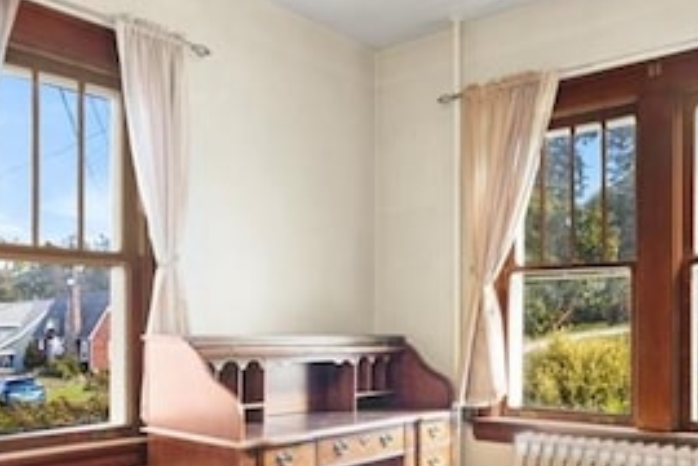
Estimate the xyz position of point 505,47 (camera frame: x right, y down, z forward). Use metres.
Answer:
(0.82, -0.94, 4.01)

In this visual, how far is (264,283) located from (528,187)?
141 cm

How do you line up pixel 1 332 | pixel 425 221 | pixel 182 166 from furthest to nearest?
pixel 425 221
pixel 182 166
pixel 1 332

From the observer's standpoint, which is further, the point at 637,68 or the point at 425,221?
the point at 425,221

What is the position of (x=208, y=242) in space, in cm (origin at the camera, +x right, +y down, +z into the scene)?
(-66, 6, 357)

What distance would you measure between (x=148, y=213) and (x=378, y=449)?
1436mm

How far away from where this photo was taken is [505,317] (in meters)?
3.87

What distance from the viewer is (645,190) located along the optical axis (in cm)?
344

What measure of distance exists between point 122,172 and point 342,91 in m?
1.51

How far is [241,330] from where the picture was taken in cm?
366

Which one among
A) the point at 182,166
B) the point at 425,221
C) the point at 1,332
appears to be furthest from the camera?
the point at 425,221

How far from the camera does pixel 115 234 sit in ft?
10.7

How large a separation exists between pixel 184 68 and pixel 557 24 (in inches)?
72.1

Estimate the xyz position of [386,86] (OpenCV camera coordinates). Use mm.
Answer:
(229, -834, 4515)

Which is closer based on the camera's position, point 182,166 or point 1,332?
point 1,332

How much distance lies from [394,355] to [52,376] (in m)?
1.78

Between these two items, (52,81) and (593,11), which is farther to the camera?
(593,11)

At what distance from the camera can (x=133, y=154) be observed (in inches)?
128

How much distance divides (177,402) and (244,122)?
147cm

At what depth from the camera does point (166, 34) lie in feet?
11.2

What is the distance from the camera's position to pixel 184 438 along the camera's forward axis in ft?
9.69

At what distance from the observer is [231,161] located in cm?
372

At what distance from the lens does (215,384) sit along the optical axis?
2845 mm
